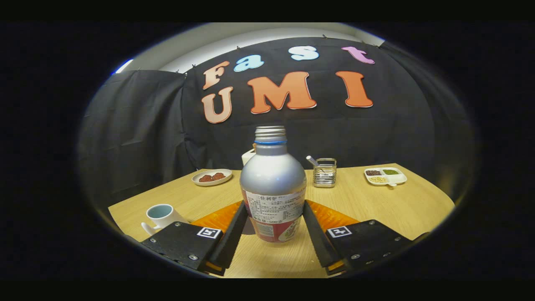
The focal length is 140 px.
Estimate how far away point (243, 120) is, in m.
0.808
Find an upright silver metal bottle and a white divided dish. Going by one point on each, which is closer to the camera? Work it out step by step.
Upright silver metal bottle: at (273, 183), depth ≈ 10.5 cm
White divided dish: at (385, 176), depth ≈ 37.5 cm
Compare the depths: 10.5 < 37.5
Closer to the camera: upright silver metal bottle
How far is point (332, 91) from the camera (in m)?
0.599
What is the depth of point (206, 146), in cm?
96.1
